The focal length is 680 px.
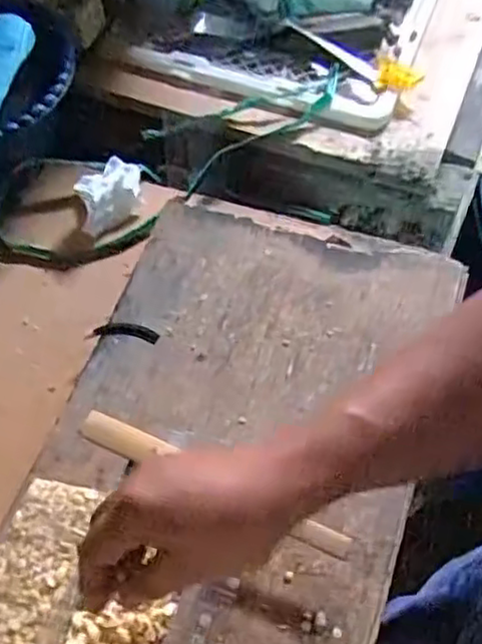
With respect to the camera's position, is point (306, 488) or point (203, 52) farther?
point (203, 52)

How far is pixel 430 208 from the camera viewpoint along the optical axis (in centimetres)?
75.4

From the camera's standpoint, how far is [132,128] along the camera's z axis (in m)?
0.81

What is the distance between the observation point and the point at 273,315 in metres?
0.64

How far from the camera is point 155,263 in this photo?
2.203 ft

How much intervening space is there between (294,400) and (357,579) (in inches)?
6.39

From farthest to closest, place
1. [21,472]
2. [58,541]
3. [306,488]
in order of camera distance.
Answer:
1. [21,472]
2. [58,541]
3. [306,488]

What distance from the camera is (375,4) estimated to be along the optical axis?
0.88 m

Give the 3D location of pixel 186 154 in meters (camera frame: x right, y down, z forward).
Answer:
(-0.064, -0.185, 0.814)

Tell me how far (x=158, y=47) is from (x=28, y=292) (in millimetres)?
343

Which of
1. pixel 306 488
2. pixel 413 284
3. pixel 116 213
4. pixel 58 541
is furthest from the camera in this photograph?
pixel 116 213

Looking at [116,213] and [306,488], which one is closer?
[306,488]

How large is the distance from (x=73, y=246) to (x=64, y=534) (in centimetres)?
33.3

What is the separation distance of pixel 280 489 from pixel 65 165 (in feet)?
1.72

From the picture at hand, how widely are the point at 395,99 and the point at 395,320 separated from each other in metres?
0.30

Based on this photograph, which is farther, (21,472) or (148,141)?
(148,141)

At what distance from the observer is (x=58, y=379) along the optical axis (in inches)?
24.54

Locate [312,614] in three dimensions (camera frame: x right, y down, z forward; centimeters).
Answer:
(5.2, 21.5, 47.4)

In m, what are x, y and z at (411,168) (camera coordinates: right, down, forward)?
(0.178, -0.157, 0.761)

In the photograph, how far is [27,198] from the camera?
751 millimetres

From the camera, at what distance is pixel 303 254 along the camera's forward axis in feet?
2.23

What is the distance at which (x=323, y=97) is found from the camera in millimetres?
801

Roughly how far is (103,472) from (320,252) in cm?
30.2
